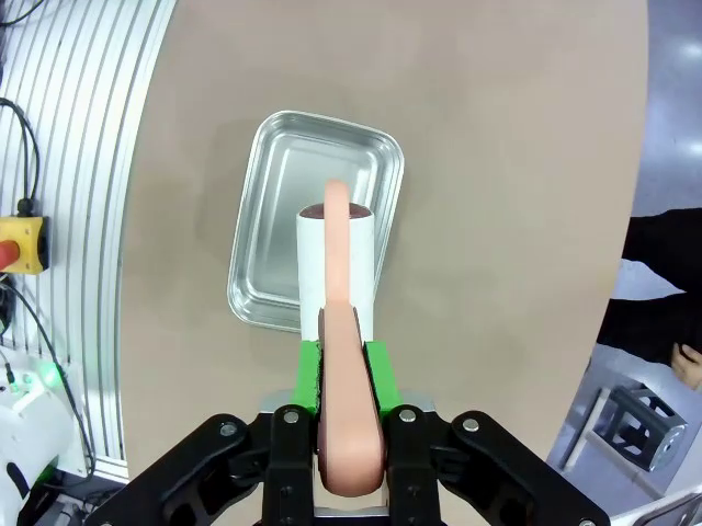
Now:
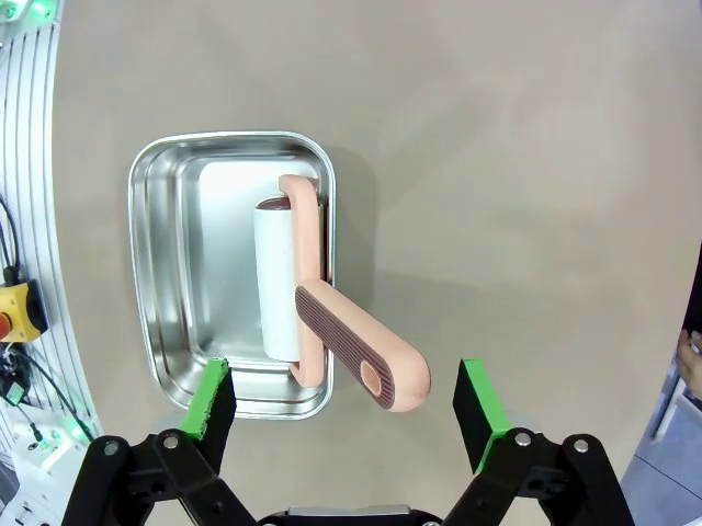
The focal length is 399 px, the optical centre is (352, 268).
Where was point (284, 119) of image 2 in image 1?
[358, 124]
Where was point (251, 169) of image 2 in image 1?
[328, 152]
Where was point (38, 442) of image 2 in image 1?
[9, 384]
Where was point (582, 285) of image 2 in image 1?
[532, 279]
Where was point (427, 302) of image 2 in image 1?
[428, 272]
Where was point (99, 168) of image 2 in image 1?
[197, 121]
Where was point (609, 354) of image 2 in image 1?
[546, 336]
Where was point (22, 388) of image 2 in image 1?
[4, 326]
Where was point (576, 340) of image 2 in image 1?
[524, 319]
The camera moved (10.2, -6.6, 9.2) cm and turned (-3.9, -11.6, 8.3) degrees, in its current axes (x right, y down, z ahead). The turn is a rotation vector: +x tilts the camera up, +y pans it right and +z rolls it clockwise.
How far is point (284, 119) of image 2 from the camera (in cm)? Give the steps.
In image 1: (358, 124)
Lens distortion: too large to triangulate
Depth by eye ≈ 25.7 cm
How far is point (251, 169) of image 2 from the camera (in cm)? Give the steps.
In image 1: (328, 152)
Lens distortion: small
Corrected for the turn = (328, 152) rotated by (3.9, 11.6, -8.3) degrees = (390, 120)
Parallax in x = 390 - 251 = 139 px
Pixels from centre = 390 - 352 = 38 px
Depth = (focal length × move right - pixels from centre × move ahead) / parallax = (399 × 10.2 - 38 × 9.2) / 139 = (4069.8 - 349.6) / 139 = 3720.2 / 139 = 26.8 cm
